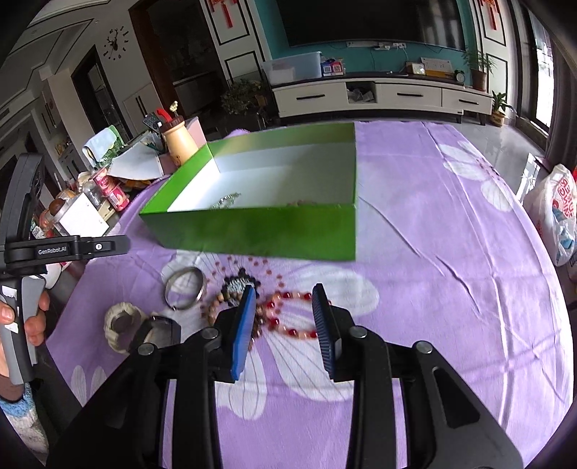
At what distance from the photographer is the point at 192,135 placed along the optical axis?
543 mm

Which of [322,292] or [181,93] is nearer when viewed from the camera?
[322,292]

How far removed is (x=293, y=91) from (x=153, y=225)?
1747 millimetres

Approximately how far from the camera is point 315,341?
17.3 cm

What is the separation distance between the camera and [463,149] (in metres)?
0.32

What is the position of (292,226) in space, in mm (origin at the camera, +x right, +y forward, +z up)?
(6, 199, 8)

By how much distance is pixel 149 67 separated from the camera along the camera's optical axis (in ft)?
5.44

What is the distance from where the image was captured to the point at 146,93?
1.92 meters

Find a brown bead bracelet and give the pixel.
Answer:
[220, 307]

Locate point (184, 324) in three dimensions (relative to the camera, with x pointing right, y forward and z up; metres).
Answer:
(-0.111, 0.211, -0.098)

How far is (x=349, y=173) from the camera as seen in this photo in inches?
12.71

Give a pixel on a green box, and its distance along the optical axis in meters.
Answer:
[260,231], 0.217 meters

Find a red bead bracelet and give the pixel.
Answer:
[288, 318]

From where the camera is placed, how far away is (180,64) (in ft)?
8.96

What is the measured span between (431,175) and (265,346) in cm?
33.0

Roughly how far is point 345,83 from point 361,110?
27.9cm

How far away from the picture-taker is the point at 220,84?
3.03 m

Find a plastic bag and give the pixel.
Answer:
(556, 216)

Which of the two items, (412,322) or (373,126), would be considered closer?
(412,322)

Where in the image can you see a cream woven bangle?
[120, 324]

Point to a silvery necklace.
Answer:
[225, 200]

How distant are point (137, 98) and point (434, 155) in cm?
315.7
